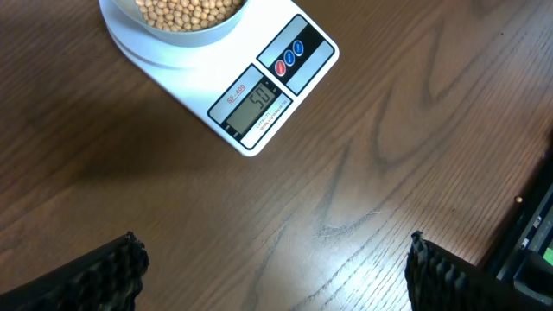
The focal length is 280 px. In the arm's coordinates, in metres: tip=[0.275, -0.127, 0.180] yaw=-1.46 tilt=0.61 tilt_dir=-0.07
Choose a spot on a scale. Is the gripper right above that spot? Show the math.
Scale: at (243, 79)
Spot straight below the gripper: (253, 215)
Gap right in the image ≈ -0.014 m
Gap up in the image ≈ 0.131 m
Image right, in the arm's axes = (cos(yaw), sin(yaw)) = (cos(-1.46), sin(-1.46)) = (0.111, -0.994)
Image up, in the arm's axes = (-sin(yaw), cos(yaw)) = (0.994, 0.111)
Move = gap right · image right + gap up · image up = -0.014 · (0.111, -0.994) + 0.131 · (0.994, 0.111) = (0.129, 0.028) m
Target = tip + move = (0.275, -0.127) + (0.129, 0.028) = (0.404, -0.099) m
Length of the move = √(0.129² + 0.028²) = 0.132 m
Lined up (within 0.02 m)? 0.132 ≥ 0.02, so no
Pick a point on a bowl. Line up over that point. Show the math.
Bowl: at (199, 38)
Spot straight below the gripper: (253, 215)
Gap right in the image ≈ -0.049 m
Gap up in the image ≈ 0.144 m
Image right, in the arm's axes = (cos(yaw), sin(yaw)) = (cos(-1.46), sin(-1.46)) = (0.111, -0.994)
Image up, in the arm's axes = (-sin(yaw), cos(yaw)) = (0.994, 0.111)
Move = gap right · image right + gap up · image up = -0.049 · (0.111, -0.994) + 0.144 · (0.994, 0.111) = (0.138, 0.065) m
Target = tip + move = (0.275, -0.127) + (0.138, 0.065) = (0.413, -0.062) m
Length of the move = √(0.138² + 0.065²) = 0.153 m
Already lined up (within 0.02 m)? 0.153 ≥ 0.02, so no
